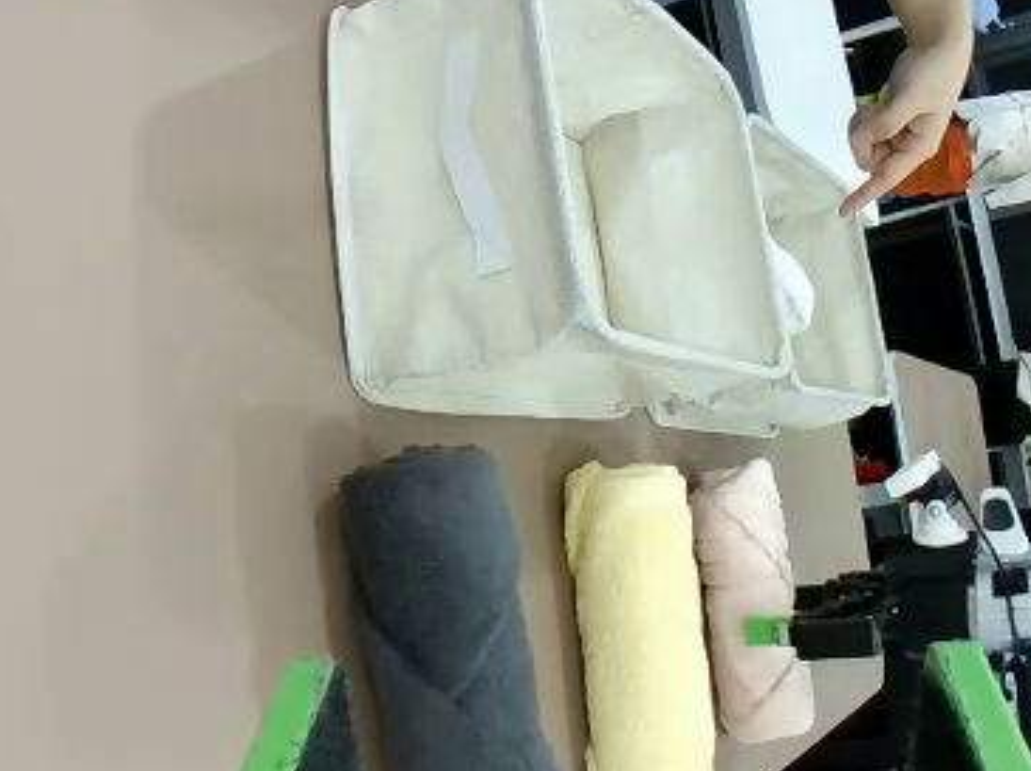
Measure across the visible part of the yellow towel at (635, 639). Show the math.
True size ~ 7.2 cm
Opposite edges: (584, 645), (702, 633)
Size in pixels = sqrt((702 - 584)**2 + (645 - 633)**2) = 119 px
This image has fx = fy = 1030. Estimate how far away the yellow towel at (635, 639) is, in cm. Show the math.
Depth = focal length * true size / size in pixels = 1030 * 7.2 / 119 = 62.3 cm
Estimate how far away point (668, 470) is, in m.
0.620
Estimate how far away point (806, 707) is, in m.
0.787
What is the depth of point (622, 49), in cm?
61.1
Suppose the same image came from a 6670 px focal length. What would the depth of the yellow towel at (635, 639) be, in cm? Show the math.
Depth = focal length * true size / size in pixels = 6670 * 7.2 / 119 = 403.6 cm
